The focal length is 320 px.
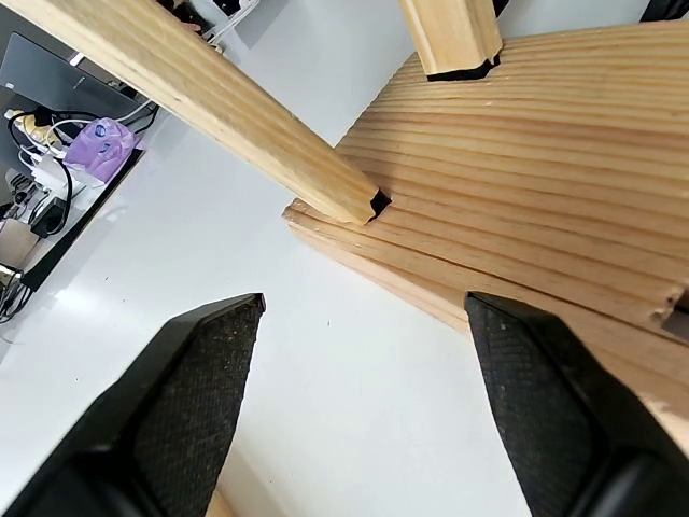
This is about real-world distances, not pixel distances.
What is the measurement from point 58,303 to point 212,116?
47.4cm

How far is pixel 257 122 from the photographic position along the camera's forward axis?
13.6cm

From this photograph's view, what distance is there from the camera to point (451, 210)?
0.152 meters

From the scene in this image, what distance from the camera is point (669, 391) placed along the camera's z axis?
86 mm

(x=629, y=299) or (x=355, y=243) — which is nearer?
(x=629, y=299)

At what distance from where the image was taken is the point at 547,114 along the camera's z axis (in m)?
0.155

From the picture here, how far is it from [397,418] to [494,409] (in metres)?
0.057

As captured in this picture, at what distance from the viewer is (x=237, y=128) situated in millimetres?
133

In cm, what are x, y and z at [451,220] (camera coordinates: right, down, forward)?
(4.5, -2.7, 14.9)

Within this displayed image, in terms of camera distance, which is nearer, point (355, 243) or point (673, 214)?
point (673, 214)

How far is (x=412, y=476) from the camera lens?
4.60 inches

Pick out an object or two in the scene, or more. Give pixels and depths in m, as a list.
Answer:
- board [560, 194]: 0.129 m

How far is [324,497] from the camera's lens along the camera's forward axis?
0.130 meters

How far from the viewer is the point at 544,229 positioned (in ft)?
0.408

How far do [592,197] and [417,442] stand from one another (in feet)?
0.370

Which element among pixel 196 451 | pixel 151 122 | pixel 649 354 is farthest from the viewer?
pixel 151 122

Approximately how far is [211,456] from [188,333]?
0.027 meters

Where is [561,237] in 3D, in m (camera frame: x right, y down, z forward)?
(0.076, -0.015, 0.119)
